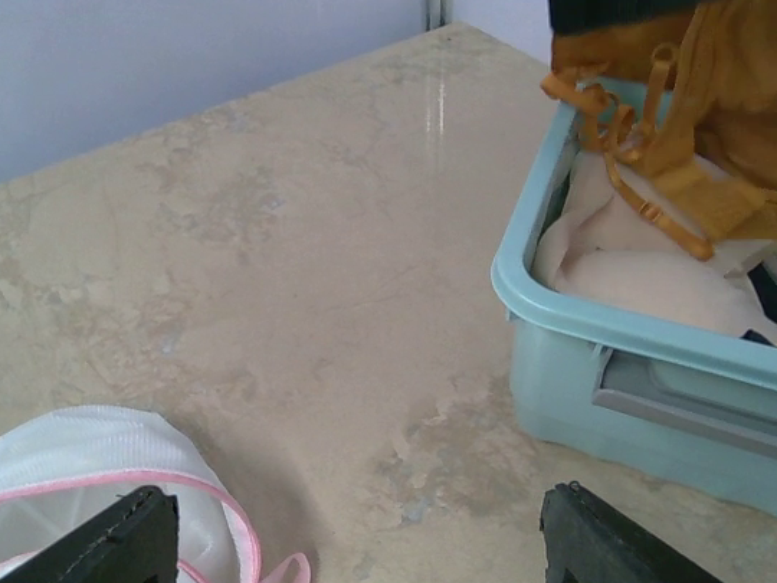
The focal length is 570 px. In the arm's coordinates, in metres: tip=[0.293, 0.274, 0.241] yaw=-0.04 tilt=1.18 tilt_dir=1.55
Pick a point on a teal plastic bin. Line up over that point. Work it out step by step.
Teal plastic bin: at (643, 385)
Spot straight below the gripper: below the image
Error right in the image ≈ 0.112 m
Error up in the image ≈ 0.099 m
Image right, in the arm's axes = (cos(yaw), sin(yaw)) = (cos(-0.04), sin(-0.04)) = (0.999, -0.040)
Image up, in the arm's axes = (-sin(yaw), cos(yaw)) = (0.040, 0.999)
Move = error right · image right + error up · image up = 0.112 · (0.999, -0.040) + 0.099 · (0.040, 0.999) = (0.116, 0.094) m
Goal = tip + move = (0.293, 0.274) + (0.116, 0.094) = (0.409, 0.368) m
Length of the move = √(0.116² + 0.094²) = 0.149 m
Lined up before the move (within 0.02 m)? 0.149 ≥ 0.02, so no
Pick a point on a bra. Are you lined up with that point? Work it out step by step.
Bra: at (730, 97)
Spot straight below the gripper: below the image
Error right in the image ≈ 0.205 m
Error up in the image ≈ 0.268 m
Image right, in the arm's axes = (cos(yaw), sin(yaw)) = (cos(-0.04), sin(-0.04)) = (0.999, -0.040)
Image up, in the arm's axes = (-sin(yaw), cos(yaw)) = (0.040, 0.999)
Move = error right · image right + error up · image up = 0.205 · (0.999, -0.040) + 0.268 · (0.040, 0.999) = (0.216, 0.260) m
Goal = tip + move = (0.293, 0.274) + (0.216, 0.260) = (0.509, 0.534) m
Length of the move = √(0.216² + 0.260²) = 0.338 m
Lined up (within 0.02 m)? 0.338 ≥ 0.02, so no
